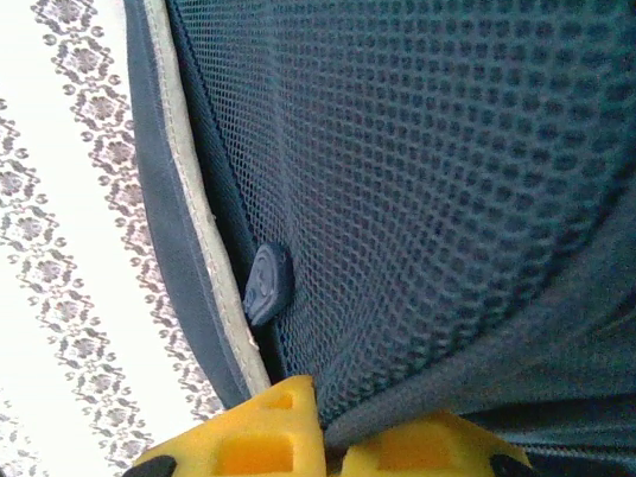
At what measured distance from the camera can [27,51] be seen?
54.6 cm

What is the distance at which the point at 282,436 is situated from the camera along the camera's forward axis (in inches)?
2.76

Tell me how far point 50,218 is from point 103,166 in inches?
3.65

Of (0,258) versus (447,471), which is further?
(0,258)

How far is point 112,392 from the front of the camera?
66.4 cm

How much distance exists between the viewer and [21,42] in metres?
0.54

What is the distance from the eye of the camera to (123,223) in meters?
0.63

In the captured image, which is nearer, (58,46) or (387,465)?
(387,465)

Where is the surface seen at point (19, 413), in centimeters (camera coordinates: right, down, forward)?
(-38.9, 22.8, 60.9)

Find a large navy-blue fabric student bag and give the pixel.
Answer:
(452, 141)

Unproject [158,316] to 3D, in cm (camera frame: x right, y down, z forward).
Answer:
(-23.1, 11.2, 67.7)

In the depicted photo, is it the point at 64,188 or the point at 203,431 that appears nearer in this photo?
the point at 203,431

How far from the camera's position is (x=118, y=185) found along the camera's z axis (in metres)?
0.62

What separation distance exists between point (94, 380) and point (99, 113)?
0.36 metres

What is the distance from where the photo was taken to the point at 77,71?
0.57m

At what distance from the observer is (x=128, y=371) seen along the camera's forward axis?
2.202ft

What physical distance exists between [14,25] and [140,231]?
0.28 meters

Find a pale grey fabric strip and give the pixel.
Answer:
[185, 177]

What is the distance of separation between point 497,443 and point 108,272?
2.117ft
